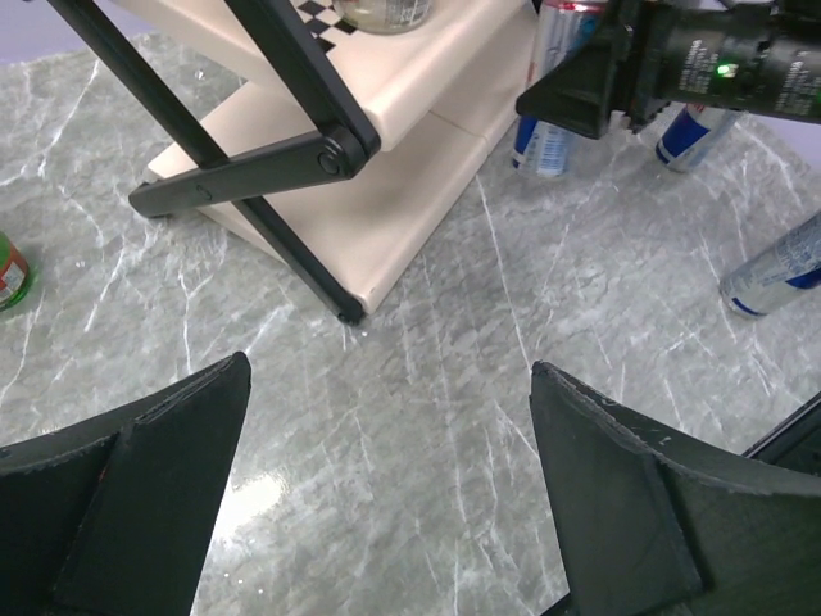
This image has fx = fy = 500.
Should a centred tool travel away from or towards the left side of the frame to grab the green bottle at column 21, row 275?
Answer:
towards
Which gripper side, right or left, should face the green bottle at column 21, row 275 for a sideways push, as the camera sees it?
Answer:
left
